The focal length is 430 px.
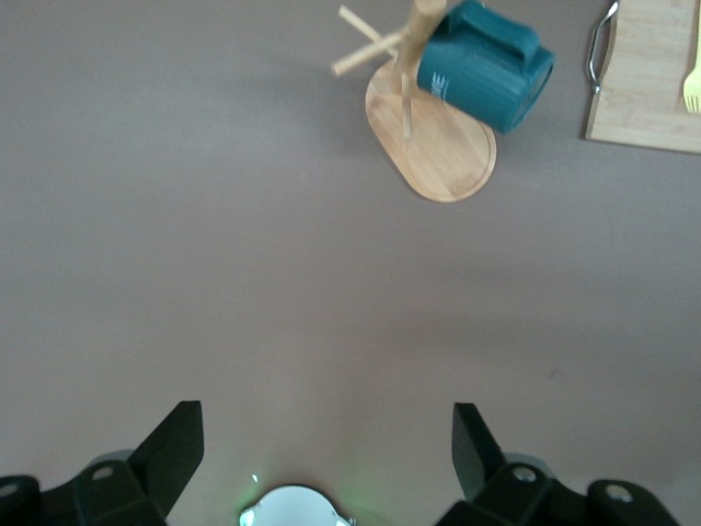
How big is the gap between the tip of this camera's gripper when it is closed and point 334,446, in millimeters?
585

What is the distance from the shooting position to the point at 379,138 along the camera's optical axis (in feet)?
1.971

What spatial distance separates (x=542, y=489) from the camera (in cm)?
9.9

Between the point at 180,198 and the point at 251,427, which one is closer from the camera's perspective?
the point at 180,198

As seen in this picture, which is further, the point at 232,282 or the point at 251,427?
the point at 251,427

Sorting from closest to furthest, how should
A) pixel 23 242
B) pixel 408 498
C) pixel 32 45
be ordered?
1. pixel 32 45
2. pixel 23 242
3. pixel 408 498

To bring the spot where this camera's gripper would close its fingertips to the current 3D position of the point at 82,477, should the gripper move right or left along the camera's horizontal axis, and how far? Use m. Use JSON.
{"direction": "left", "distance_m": 0.057}

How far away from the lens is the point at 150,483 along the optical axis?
11.5cm

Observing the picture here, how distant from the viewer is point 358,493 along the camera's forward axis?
0.716 meters

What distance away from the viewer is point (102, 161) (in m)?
0.620

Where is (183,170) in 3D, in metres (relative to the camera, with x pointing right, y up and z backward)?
(-0.251, 0.143, -0.621)

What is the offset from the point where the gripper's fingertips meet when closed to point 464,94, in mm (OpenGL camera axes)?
(109, 217, -214)

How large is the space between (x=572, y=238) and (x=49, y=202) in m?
0.785

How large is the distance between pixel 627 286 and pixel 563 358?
146 mm

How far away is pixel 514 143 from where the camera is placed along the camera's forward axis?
0.608 m

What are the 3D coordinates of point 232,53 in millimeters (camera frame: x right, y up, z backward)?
(-170, 301, -591)

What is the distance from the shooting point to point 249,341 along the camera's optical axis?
0.668 metres

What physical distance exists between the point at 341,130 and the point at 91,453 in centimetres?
66.9

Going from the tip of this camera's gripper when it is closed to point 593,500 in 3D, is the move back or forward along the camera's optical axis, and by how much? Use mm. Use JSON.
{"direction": "back", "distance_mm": 69}

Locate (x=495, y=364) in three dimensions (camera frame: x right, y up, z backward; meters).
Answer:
(0.224, -0.153, -0.670)

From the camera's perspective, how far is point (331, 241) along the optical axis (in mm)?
638

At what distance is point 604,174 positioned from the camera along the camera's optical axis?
24.19 inches

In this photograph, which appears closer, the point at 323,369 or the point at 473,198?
the point at 473,198

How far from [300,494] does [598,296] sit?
574 mm

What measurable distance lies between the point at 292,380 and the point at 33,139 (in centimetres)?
52.7

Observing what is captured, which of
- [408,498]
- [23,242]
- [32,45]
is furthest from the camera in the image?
[408,498]

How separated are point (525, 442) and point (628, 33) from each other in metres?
0.621
